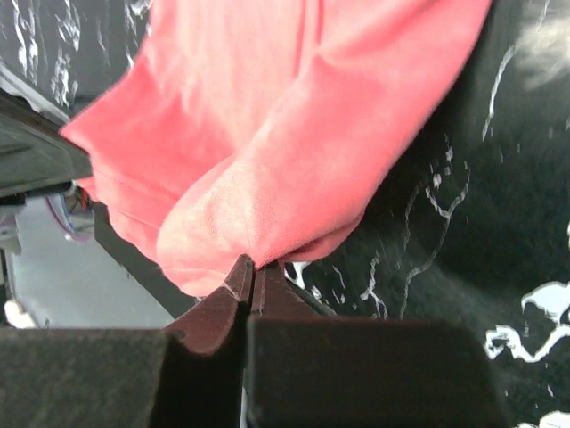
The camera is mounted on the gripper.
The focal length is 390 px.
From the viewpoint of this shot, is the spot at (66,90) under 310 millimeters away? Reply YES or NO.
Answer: NO
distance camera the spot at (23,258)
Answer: 695 millimeters
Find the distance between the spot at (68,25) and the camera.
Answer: 388 millimeters
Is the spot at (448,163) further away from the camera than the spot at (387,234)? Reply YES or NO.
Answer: NO
